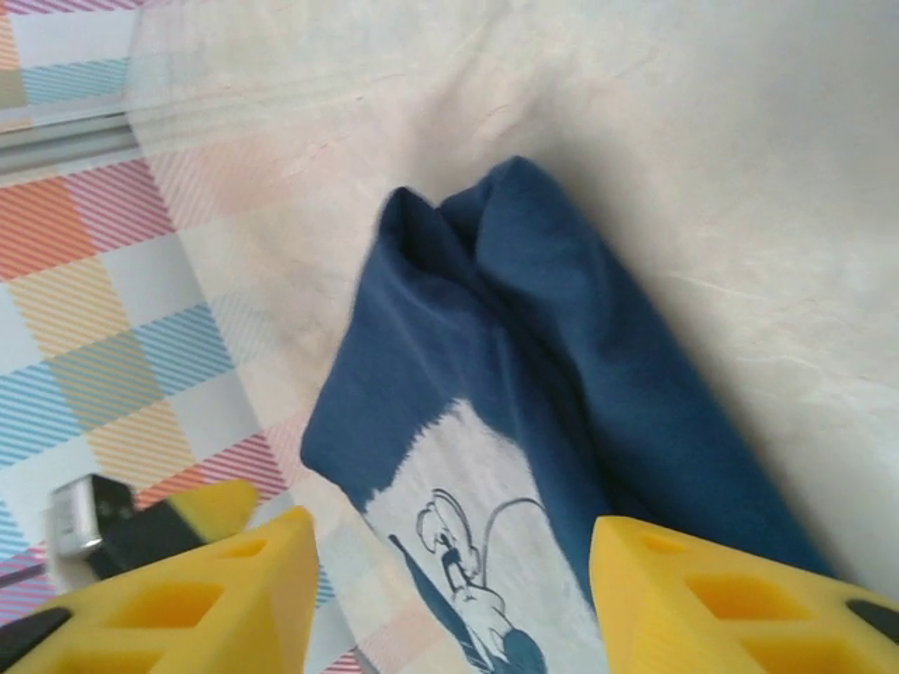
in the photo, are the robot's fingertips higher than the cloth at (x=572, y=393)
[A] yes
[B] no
B

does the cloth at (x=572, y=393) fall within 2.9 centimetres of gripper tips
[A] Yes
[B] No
B

